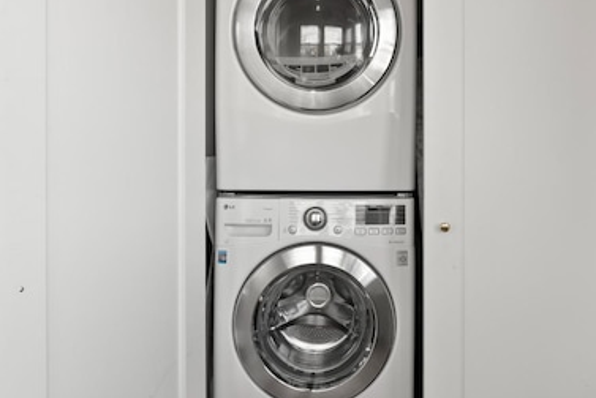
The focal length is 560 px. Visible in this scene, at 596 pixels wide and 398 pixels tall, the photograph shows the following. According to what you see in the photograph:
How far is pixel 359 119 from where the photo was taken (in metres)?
1.75

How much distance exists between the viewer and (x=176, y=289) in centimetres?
145

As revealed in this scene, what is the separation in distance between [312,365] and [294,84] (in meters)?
0.91

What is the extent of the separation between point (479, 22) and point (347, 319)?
1.03 m

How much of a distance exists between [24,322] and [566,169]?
1.44 metres

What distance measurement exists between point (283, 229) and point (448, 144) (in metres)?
0.58

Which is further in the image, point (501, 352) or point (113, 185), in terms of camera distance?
point (501, 352)

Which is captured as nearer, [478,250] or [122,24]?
[122,24]

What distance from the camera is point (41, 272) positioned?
96 centimetres

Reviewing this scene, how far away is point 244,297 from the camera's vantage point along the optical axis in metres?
1.81

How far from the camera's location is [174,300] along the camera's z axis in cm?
144

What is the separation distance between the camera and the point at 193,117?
148cm

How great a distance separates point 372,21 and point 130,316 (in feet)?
3.69

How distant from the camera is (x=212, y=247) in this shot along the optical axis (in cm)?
190

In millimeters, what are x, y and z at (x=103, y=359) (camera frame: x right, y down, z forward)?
(-376, 309, 1150)

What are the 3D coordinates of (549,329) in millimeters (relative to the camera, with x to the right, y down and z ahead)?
(758, 391, 1670)

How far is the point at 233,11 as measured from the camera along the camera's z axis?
175cm

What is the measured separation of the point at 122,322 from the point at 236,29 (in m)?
0.98

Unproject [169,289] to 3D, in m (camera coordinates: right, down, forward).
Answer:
(-0.31, 0.22, 1.41)

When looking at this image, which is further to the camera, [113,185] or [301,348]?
[301,348]

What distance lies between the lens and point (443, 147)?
165cm
